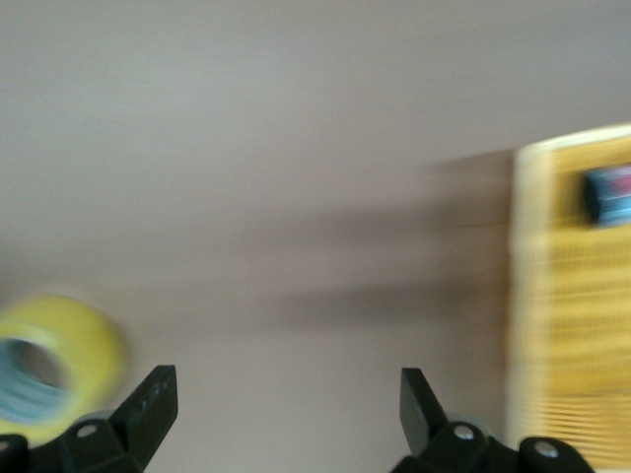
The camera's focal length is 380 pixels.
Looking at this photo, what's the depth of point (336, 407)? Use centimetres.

Roughly 35.8 cm from the viewpoint.

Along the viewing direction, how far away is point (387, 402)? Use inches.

The depth is 14.0 in.

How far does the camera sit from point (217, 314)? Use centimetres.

That's 33.7 cm.

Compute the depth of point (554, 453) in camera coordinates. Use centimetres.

9.3 cm or so.

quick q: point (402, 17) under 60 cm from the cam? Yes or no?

yes

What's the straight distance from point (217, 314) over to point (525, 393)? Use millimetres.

Close to 263 mm.

